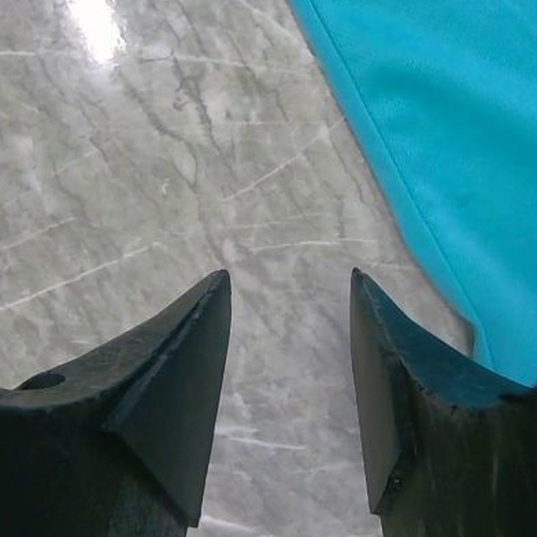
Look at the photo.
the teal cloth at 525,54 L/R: right
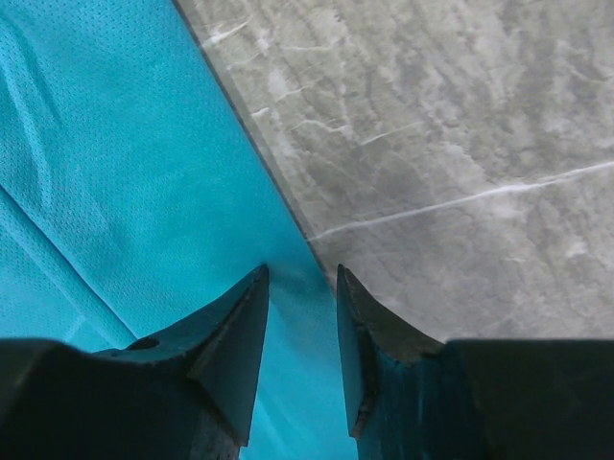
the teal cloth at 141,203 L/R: left
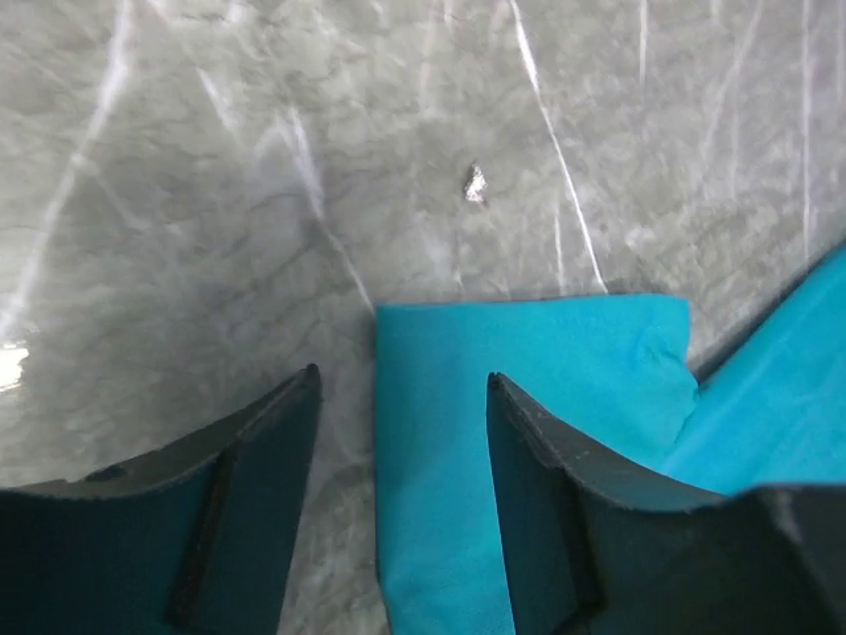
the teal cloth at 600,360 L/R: right
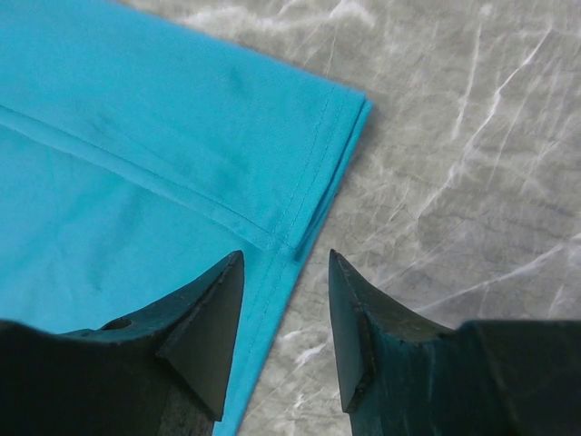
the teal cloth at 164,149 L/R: left
